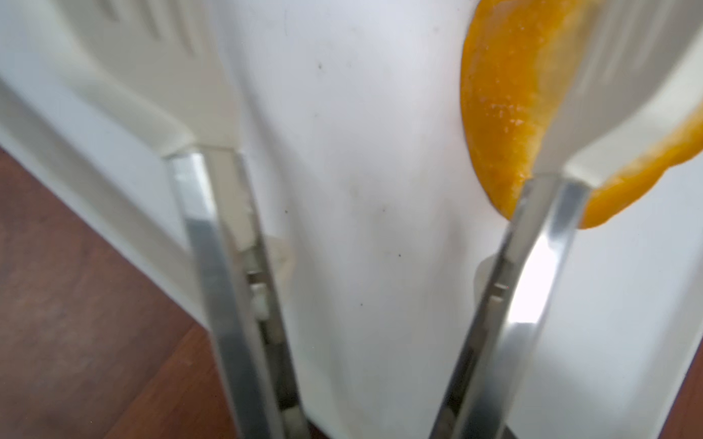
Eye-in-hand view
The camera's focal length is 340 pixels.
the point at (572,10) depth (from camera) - 90 mm.
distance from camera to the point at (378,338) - 106 mm.
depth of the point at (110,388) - 88 mm.
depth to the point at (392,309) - 108 mm.
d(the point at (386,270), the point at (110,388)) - 78 mm.
